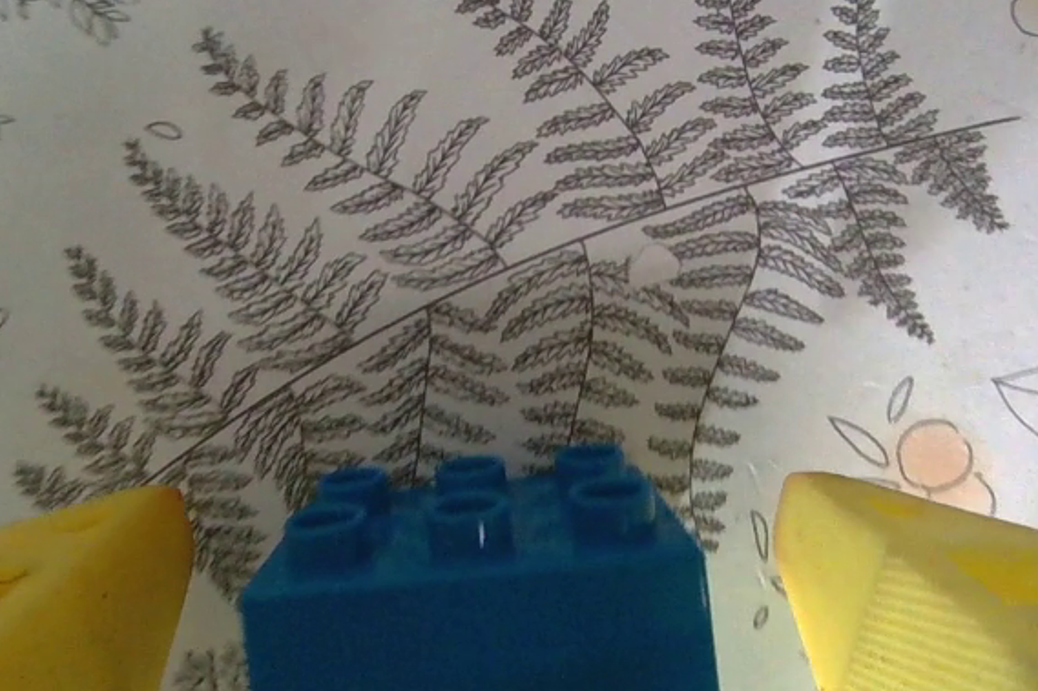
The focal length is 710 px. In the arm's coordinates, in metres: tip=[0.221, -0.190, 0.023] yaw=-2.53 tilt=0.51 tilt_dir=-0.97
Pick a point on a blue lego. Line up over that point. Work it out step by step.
Blue lego: at (480, 582)
Going straight down, the gripper lands at: (481, 516)
Error right in the picture ≈ 0.000 m
Error up in the picture ≈ 0.000 m
Picture right, in the arm's axes = (cos(yaw), sin(yaw)) = (cos(-2.53), sin(-2.53)) = (-0.819, -0.574)
Picture up, in the arm's axes = (-sin(yaw), cos(yaw)) = (0.574, -0.819)
Move = error right · picture right + error up · picture up = 0.000 · (-0.819, -0.574) + 0.000 · (0.574, -0.819) = (0.000, 0.000) m
Target = tip + move = (0.221, -0.190) + (0.000, 0.000) = (0.221, -0.190) m
Distance to move = √(0.000² + 0.000²) = 0.000 m
Lined up before moving (within 0.02 m)? 0.000 < 0.02, so yes
